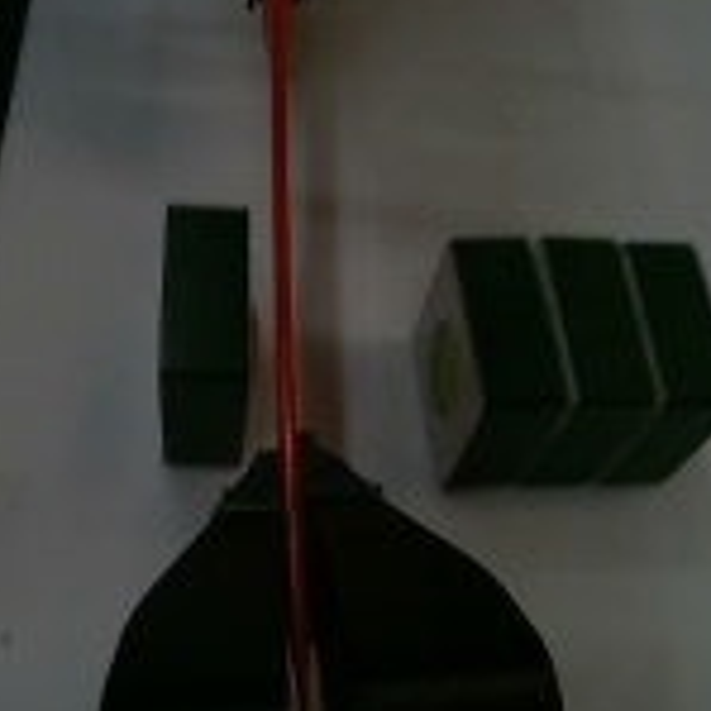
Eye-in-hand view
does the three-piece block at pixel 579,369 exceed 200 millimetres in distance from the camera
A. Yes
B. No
B
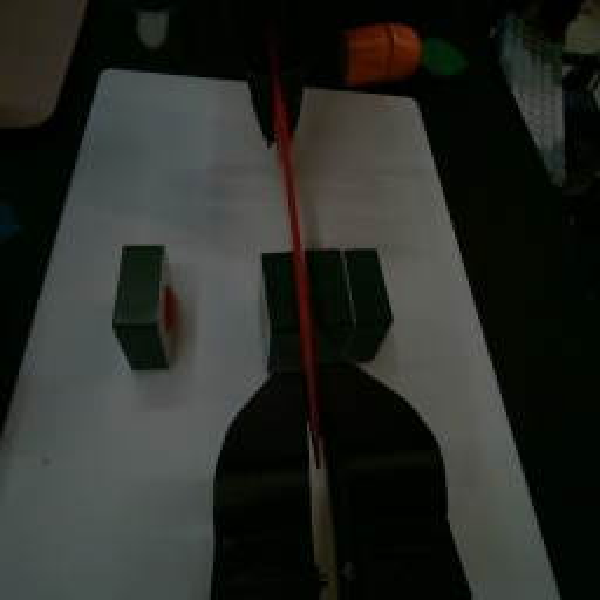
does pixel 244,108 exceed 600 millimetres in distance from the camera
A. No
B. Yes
A
